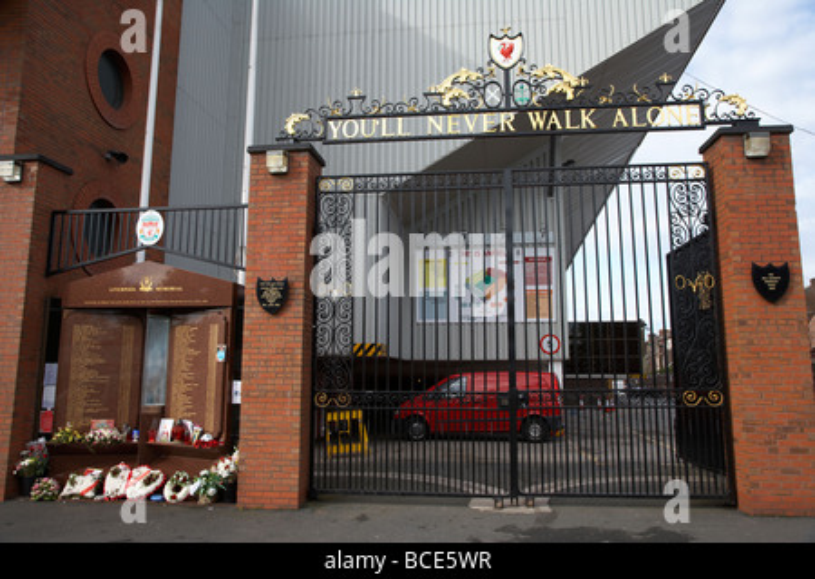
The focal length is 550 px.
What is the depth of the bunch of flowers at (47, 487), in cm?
655.3
